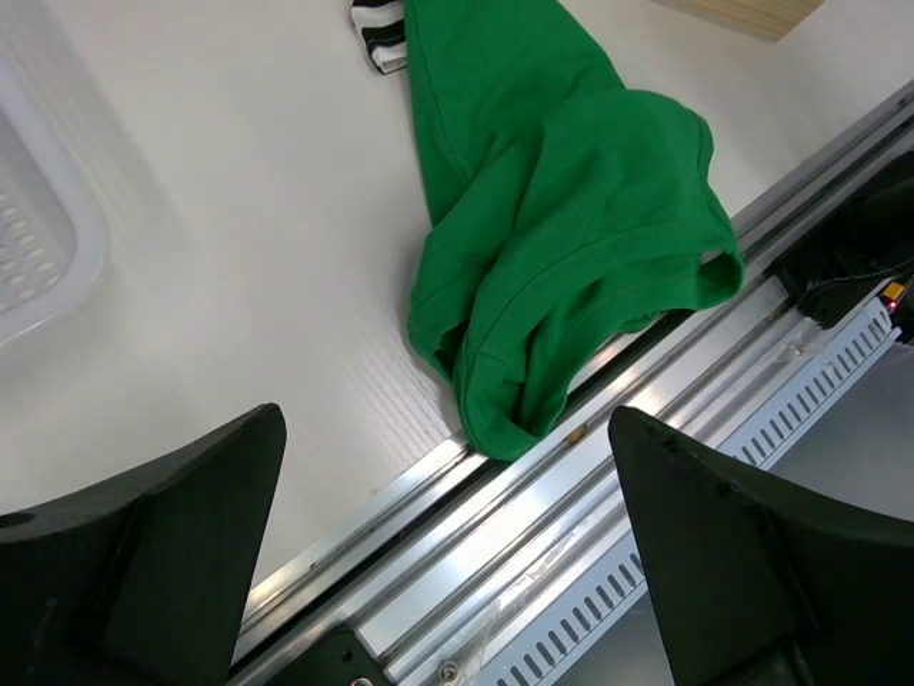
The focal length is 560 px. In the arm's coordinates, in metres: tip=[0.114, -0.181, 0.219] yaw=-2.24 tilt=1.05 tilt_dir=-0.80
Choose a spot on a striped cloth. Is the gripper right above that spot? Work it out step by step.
Striped cloth: pixel (379, 25)
Going straight down, the gripper lands at: (375, 432)
Offset right in the image ~ -0.011 m
Offset up in the image ~ 0.282 m
Image right, in the arm's axes = (cos(yaw), sin(yaw)) = (cos(-2.24), sin(-2.24)) = (-0.620, -0.784)
Image up, in the arm's axes = (-sin(yaw), cos(yaw)) = (0.784, -0.620)
Move = offset right * image right + offset up * image up = -0.011 * (-0.620, -0.784) + 0.282 * (0.784, -0.620) = (0.228, -0.166) m
Goal = tip + move = (0.114, -0.181) + (0.228, -0.166) = (0.342, -0.347) m
Length of the move = sqrt(0.228**2 + (-0.166)**2) = 0.282 m
Lined up (within 0.02 m)? 0.282 >= 0.02, so no
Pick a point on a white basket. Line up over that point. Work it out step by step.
White basket: pixel (52, 222)
Going straight down, the gripper lands at: (375, 432)
Offset right in the image ~ -0.195 m
Offset up in the image ~ 0.117 m
Image right, in the arm's axes = (cos(yaw), sin(yaw)) = (cos(-2.24), sin(-2.24)) = (-0.620, -0.784)
Image up, in the arm's axes = (-sin(yaw), cos(yaw)) = (0.784, -0.620)
Move = offset right * image right + offset up * image up = -0.195 * (-0.620, -0.784) + 0.117 * (0.784, -0.620) = (0.213, 0.080) m
Goal = tip + move = (0.114, -0.181) + (0.213, 0.080) = (0.327, -0.101) m
Length of the move = sqrt(0.213**2 + 0.080**2) = 0.228 m
Already lined up (within 0.02 m)? 0.228 >= 0.02, so no
